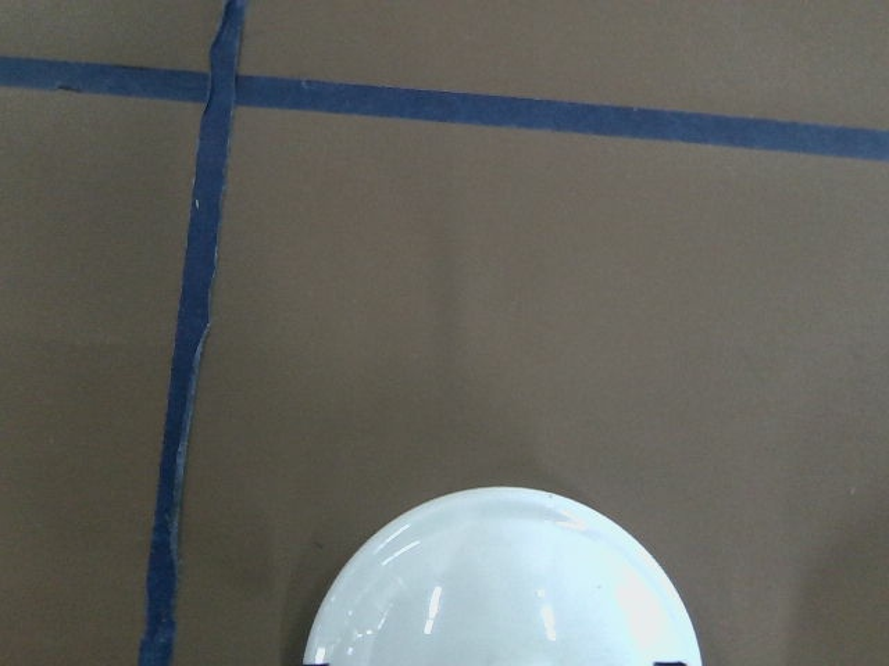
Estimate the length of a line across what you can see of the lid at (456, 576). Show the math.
Real size: about 9.2 cm
Edge pixels: (338, 576), (667, 576)
Size in pixels = 667 - 338 = 329 px
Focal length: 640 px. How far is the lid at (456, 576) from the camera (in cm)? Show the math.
Distance from the camera = focal length * real size / size in pixels = 640 * 9.2 / 329 = 17.9 cm
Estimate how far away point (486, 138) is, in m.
0.196
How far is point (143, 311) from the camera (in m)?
0.192
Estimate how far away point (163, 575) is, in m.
0.185
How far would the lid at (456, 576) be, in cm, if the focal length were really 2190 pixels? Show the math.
Distance from the camera = focal length * real size / size in pixels = 2190 * 9.2 / 329 = 61.2 cm
